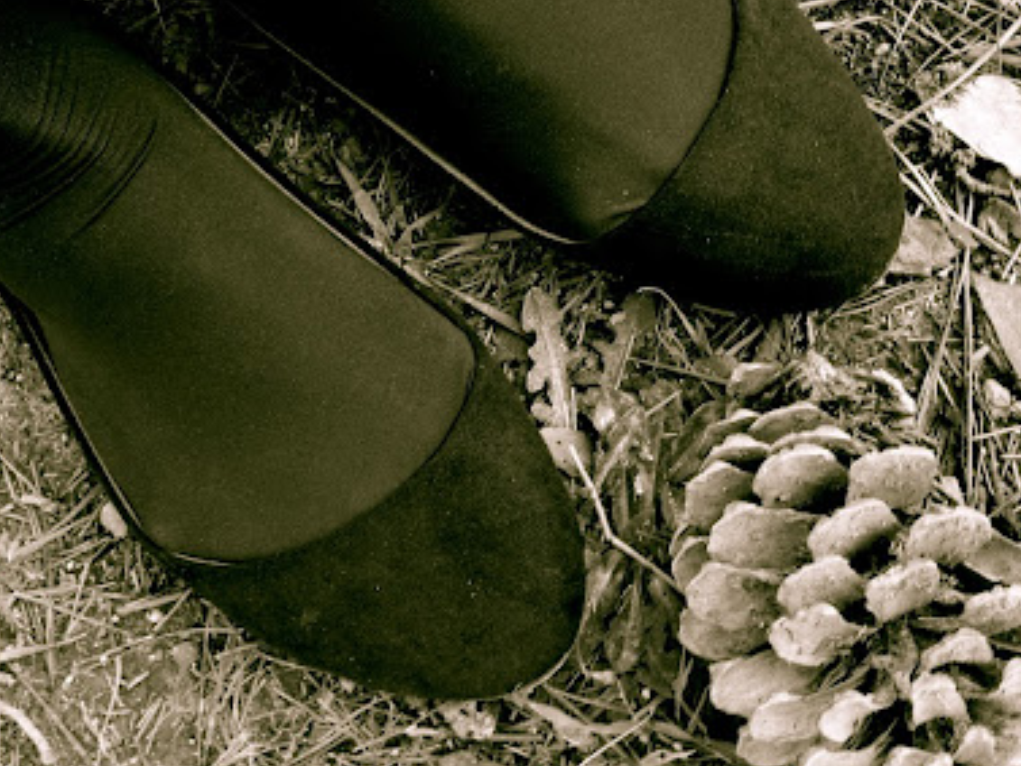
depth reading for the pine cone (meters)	0.415
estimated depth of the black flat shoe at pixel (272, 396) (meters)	0.435
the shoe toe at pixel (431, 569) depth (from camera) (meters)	0.439
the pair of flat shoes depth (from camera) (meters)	0.437
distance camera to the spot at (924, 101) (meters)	0.484
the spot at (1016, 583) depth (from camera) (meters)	0.416
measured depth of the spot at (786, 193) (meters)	0.443
